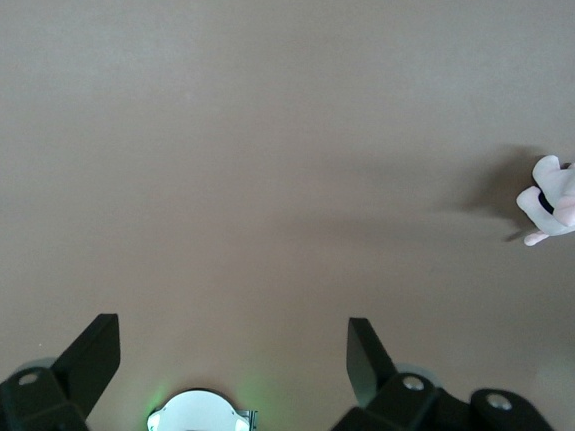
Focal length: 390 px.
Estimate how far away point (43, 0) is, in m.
0.544
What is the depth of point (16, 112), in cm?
58.1
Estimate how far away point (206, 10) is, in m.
0.547
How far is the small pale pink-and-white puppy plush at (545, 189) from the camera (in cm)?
59.9
